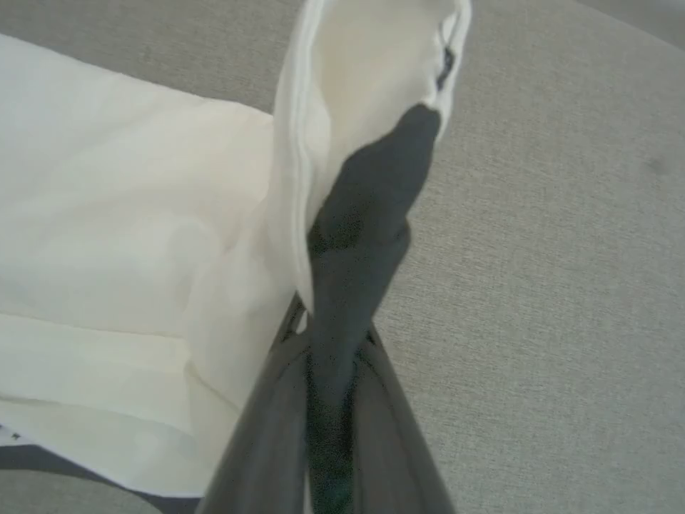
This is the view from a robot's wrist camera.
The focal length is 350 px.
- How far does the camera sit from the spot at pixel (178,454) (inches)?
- 6.5 inches.
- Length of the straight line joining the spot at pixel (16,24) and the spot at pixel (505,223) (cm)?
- 30.9 centimetres.
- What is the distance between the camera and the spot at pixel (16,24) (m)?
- 0.178 metres.
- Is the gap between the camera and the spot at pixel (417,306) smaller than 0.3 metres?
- Yes.
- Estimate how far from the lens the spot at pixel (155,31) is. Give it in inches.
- 7.6 inches.
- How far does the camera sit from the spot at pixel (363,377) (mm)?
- 74 millimetres.
